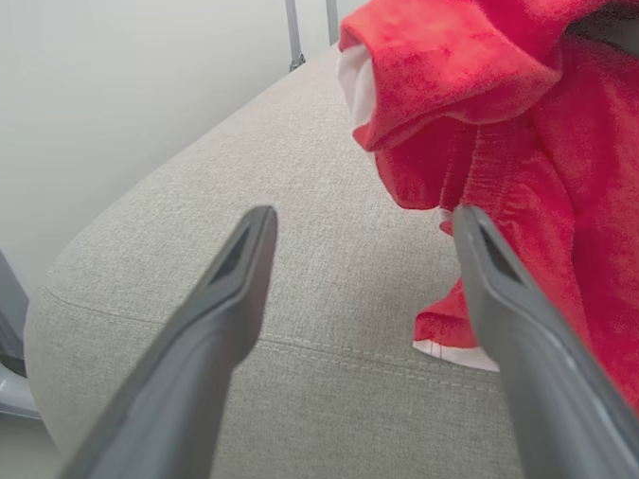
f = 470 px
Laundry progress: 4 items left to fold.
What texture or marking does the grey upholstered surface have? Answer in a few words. Woven texture with a stitched seam
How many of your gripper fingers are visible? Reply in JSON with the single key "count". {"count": 2}
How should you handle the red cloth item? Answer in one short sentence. Pinch a loose fold gently and lift slowly so the soft fabric doesn't slip or snag.
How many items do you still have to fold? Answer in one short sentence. There are 4 items left to fold.
Estimate depth: the seat near (302, 267). 33.7cm
